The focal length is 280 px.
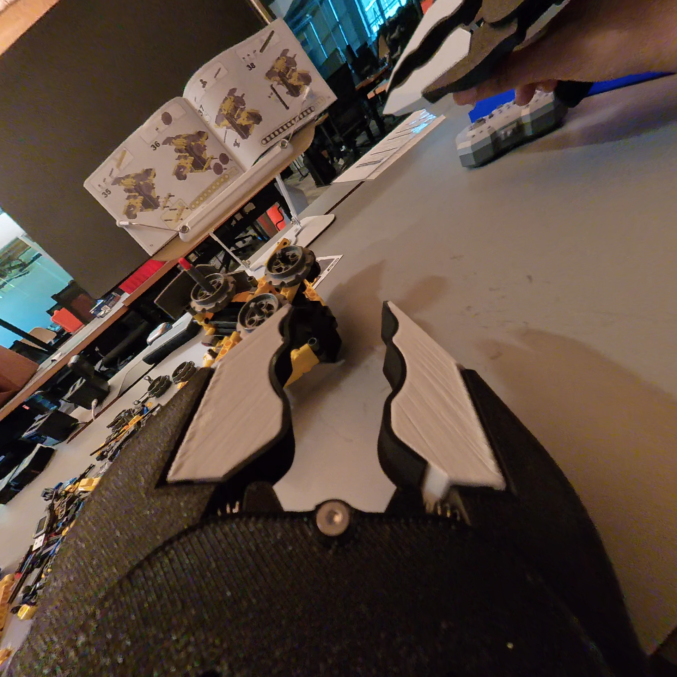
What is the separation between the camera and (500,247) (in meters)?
0.230

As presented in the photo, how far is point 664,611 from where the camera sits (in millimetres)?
86

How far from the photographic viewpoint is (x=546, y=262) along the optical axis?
7.69 inches

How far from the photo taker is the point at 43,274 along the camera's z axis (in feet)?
14.842

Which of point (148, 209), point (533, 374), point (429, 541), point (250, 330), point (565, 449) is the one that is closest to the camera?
point (429, 541)

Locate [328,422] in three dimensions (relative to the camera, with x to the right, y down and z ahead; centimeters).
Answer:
(-0.7, 6.2, 21.1)

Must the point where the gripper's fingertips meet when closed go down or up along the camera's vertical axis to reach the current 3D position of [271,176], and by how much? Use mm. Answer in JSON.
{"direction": "up", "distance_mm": 233}

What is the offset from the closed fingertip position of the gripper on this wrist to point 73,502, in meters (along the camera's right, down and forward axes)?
(-0.318, 0.211, 0.188)

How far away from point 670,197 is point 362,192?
1.439ft

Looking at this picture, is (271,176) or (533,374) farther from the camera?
(271,176)

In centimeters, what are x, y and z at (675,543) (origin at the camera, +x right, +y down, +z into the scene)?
(11.0, 6.7, 9.3)

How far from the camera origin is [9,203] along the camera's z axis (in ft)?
1.275

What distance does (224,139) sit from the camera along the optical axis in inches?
16.05

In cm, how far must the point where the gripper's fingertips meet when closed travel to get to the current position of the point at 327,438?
9.9

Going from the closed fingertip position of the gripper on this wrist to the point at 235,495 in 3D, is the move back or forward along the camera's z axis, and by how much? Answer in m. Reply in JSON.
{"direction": "back", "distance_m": 0.089}

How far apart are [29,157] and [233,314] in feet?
1.380

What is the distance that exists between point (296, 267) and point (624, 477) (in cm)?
19.8

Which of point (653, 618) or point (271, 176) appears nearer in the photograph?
point (653, 618)

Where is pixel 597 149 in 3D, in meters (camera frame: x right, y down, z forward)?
(0.221, -0.162, 0.243)

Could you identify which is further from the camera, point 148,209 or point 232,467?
point 148,209

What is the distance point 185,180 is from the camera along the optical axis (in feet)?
1.329

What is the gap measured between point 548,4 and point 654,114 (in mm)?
154

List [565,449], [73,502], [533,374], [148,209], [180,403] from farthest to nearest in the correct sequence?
1. [148,209]
2. [73,502]
3. [533,374]
4. [565,449]
5. [180,403]

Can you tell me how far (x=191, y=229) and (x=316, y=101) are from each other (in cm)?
26.6

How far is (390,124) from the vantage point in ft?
14.316

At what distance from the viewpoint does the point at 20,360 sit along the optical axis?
1.790m

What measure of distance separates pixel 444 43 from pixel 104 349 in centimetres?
203.4
